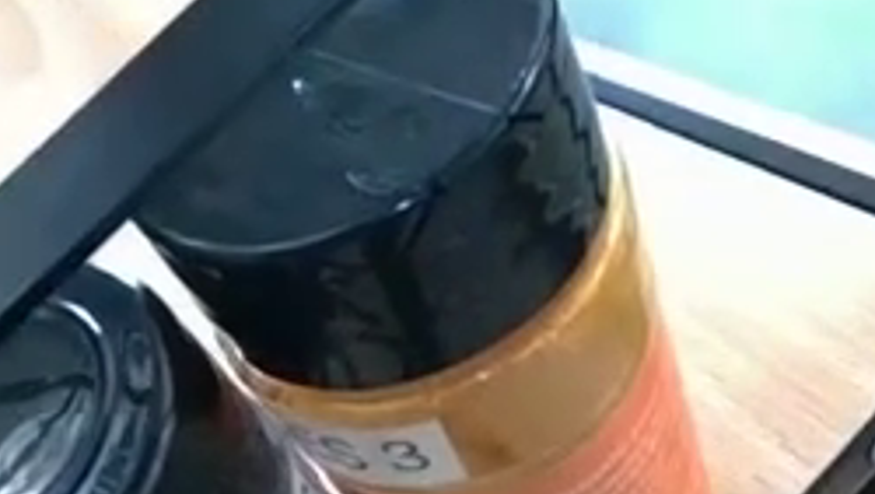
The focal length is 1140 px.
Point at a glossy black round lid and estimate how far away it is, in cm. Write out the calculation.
Location: (376, 222)
Edge pixels: (243, 346), (569, 39)
Apparent span = √((569 − 243)² + (346 − 39)²) = 448 px
True span ≈ 4.1 cm
Depth = focal length × true span / apparent span = 1140 × 4.1 / 448 = 10.4 cm
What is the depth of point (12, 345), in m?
0.111
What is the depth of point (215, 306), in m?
0.109
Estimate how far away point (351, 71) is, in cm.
10.6
